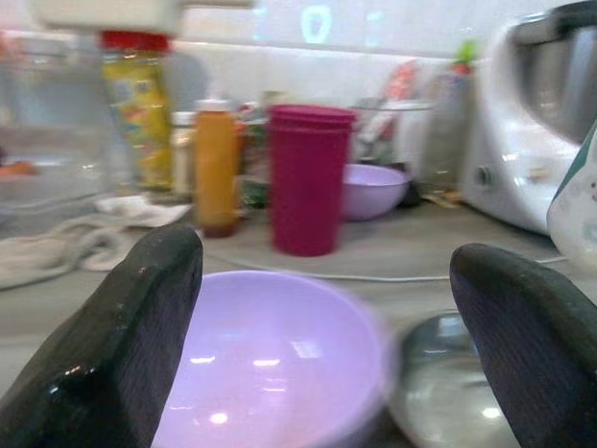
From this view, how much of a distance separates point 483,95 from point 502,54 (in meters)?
0.080

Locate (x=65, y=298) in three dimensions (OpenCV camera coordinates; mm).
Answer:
(-209, 67, 350)

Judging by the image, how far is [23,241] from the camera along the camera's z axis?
0.403m

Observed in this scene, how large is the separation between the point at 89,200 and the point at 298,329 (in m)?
0.369

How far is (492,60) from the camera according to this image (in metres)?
0.572

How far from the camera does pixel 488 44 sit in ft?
1.943

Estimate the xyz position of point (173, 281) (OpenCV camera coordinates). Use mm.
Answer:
(-25, 11, 77)

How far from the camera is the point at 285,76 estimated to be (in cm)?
68.8

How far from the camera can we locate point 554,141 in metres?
0.534

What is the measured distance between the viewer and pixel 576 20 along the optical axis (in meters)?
0.502

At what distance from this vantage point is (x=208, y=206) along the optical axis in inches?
18.73

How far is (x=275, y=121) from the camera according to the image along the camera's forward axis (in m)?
0.403

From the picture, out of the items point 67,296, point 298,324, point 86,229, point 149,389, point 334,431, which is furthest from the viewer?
point 86,229

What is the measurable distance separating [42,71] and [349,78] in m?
0.492

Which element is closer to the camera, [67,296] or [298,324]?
[298,324]

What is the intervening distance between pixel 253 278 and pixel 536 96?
530 mm

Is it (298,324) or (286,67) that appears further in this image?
(286,67)

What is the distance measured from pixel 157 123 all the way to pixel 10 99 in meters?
0.227

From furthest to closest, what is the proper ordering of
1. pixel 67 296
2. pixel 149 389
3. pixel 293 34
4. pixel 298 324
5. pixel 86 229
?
pixel 293 34 > pixel 86 229 > pixel 67 296 > pixel 298 324 > pixel 149 389

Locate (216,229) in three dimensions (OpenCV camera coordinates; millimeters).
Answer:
(-102, 8, 487)

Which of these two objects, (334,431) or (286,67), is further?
(286,67)

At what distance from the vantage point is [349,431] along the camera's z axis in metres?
0.161

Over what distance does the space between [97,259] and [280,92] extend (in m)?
0.431
